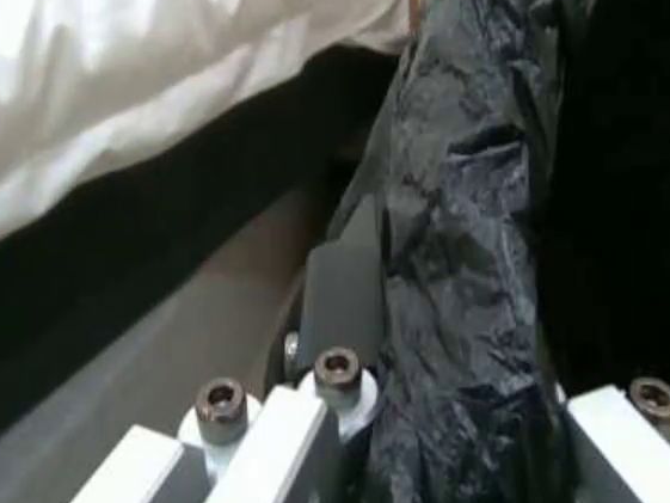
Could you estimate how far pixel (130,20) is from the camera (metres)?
Around 0.368 metres.

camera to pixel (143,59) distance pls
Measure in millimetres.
That's 383 millimetres.

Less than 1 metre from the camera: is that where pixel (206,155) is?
yes

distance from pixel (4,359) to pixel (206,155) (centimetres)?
Best guess: 21.0 centimetres.

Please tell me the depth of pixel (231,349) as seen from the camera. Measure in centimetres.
Estimated at 65.6 centimetres.

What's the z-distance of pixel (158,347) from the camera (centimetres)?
50.3 centimetres from the camera.

